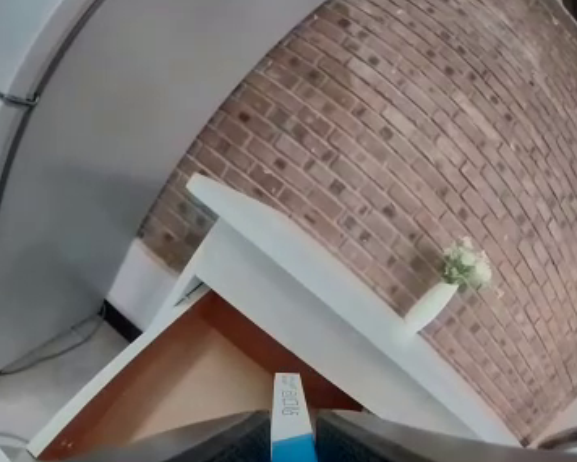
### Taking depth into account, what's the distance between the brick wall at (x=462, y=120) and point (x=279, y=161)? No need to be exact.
63 centimetres.

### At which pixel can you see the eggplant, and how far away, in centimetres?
No eggplant in this image.

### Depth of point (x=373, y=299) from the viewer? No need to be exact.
77 centimetres.

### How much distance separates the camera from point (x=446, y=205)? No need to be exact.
75 centimetres.

